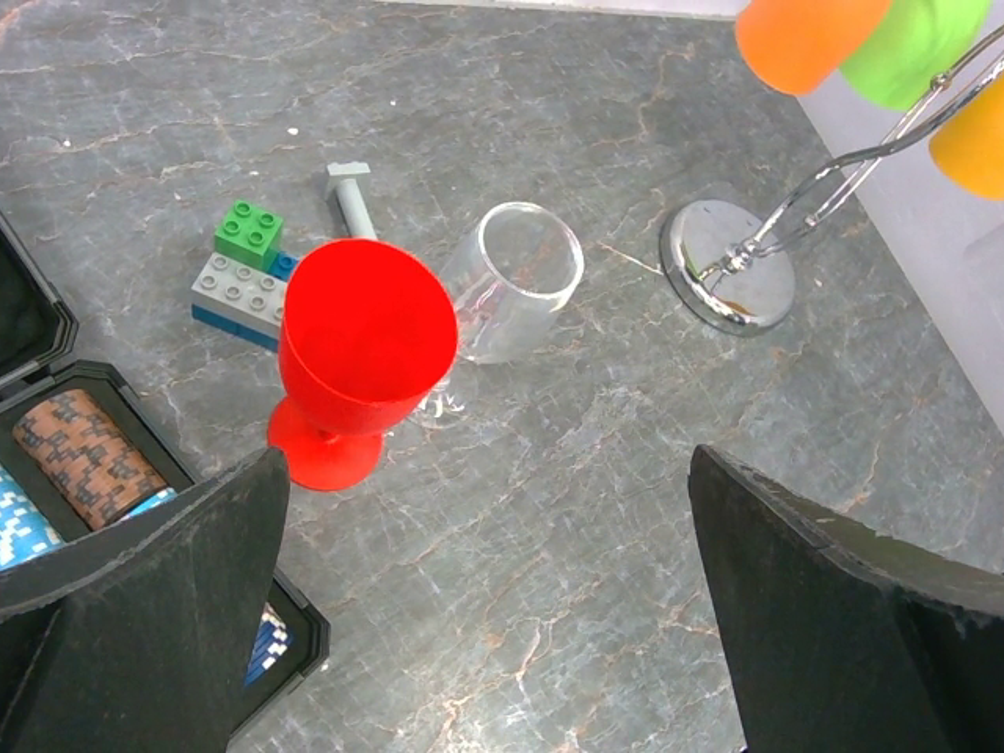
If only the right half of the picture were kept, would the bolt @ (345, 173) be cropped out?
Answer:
yes
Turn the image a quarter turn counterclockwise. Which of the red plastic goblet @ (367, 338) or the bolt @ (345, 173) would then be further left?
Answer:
the bolt
